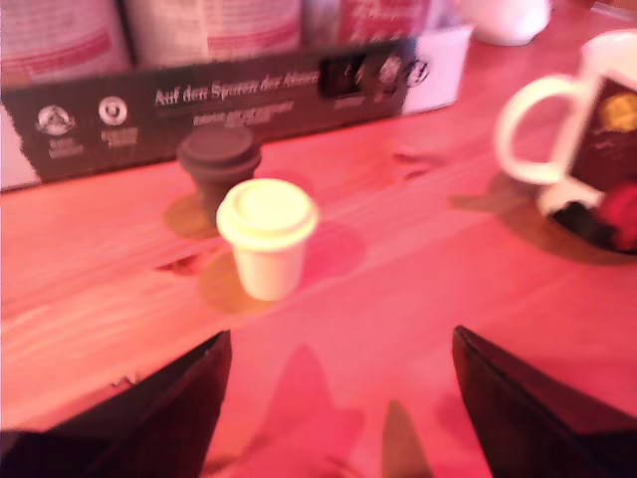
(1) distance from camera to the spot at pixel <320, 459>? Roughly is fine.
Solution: 6 inches
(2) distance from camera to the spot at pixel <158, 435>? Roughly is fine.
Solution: 3 inches
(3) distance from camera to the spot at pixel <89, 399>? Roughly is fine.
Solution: 6 inches
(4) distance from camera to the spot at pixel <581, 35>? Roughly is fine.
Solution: 18 inches
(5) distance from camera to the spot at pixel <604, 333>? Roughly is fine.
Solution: 7 inches
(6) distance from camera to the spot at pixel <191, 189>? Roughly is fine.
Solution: 9 inches
